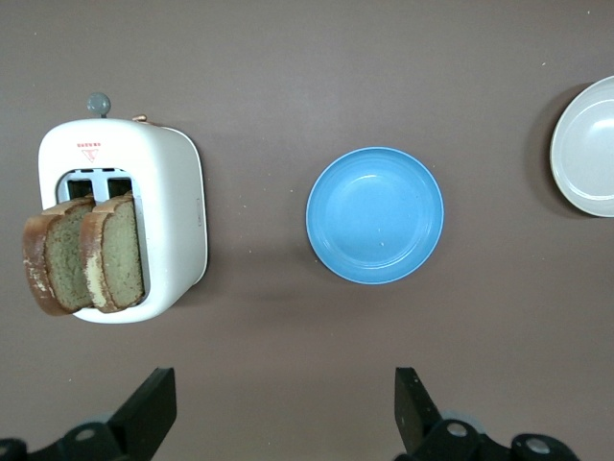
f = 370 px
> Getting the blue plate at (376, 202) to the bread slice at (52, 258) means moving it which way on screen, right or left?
Left
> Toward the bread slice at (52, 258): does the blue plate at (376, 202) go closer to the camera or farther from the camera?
Closer
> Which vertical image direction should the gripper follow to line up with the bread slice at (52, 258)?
Up
